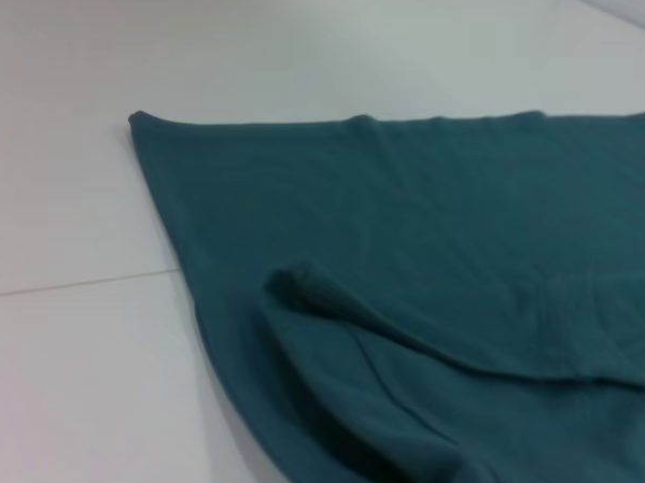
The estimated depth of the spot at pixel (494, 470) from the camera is 27 cm.
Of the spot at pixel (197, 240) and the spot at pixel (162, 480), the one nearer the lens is the spot at pixel (162, 480).
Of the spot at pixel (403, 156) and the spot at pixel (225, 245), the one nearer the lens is the spot at pixel (225, 245).
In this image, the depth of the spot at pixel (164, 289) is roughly 34 cm.
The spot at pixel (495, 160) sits 52 cm from the camera.
